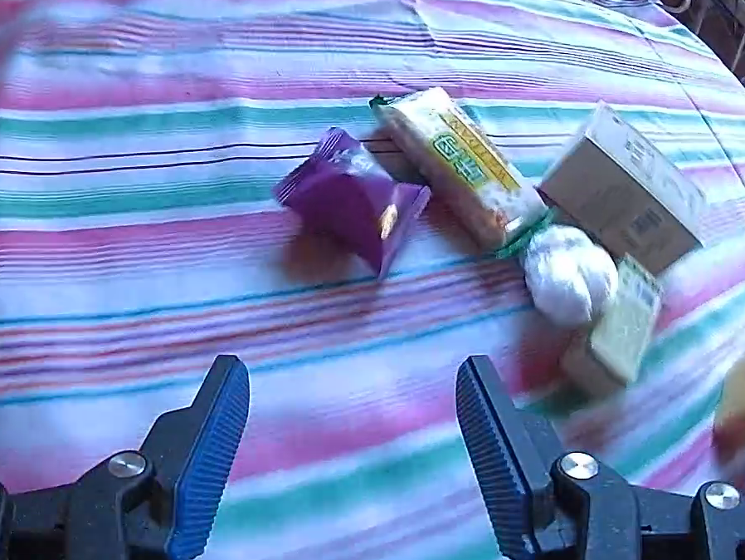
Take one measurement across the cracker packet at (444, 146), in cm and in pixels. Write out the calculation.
True size ≈ 9.9 cm
Edge pixels: (400, 97), (527, 237)
Apparent size = √((527 - 400)² + (237 - 97)²) = 189 px
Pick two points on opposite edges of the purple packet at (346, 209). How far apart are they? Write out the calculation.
True size ≈ 3.8 cm
Edge pixels: (327, 237), (379, 164)
Apparent size = √((379 - 327)² + (237 - 164)²) = 90 px
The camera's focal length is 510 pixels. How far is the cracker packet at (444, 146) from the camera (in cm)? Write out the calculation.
Depth = focal length × true size / apparent size = 510 × 9.9 / 189 = 26.7 cm
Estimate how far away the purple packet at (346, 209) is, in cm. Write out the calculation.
Depth = focal length × true size / apparent size = 510 × 3.8 / 90 = 21.5 cm
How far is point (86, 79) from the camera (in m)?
0.232
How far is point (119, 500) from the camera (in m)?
0.065
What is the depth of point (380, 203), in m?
0.209
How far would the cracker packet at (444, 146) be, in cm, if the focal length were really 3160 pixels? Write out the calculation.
Depth = focal length × true size / apparent size = 3160 × 9.9 / 189 = 165.5 cm
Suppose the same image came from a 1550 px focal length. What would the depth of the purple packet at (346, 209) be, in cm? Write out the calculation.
Depth = focal length × true size / apparent size = 1550 × 3.8 / 90 = 65.4 cm
